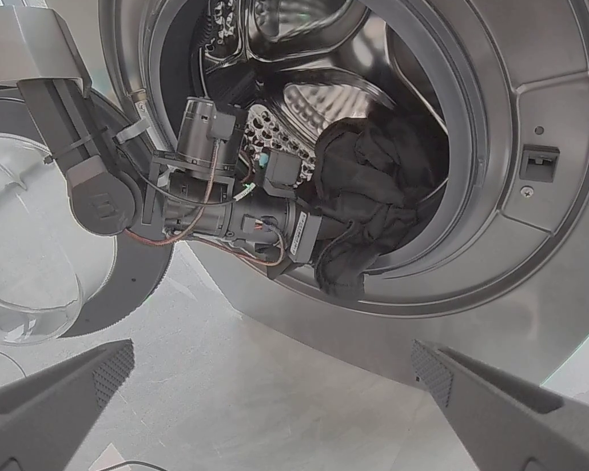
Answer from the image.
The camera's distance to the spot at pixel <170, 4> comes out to 17.8 cm.
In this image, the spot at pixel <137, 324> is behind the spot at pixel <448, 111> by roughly 60.8 cm.
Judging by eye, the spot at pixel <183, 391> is 59.5 cm from the camera.
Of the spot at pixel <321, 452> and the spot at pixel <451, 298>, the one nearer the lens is the spot at pixel <451, 298>.
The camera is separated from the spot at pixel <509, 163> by 15.6 cm.
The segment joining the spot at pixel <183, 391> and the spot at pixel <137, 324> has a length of 27.4 cm.
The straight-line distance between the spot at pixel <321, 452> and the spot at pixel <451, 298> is 37.3 cm.
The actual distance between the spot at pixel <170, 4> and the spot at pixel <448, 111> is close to 21.9 cm.
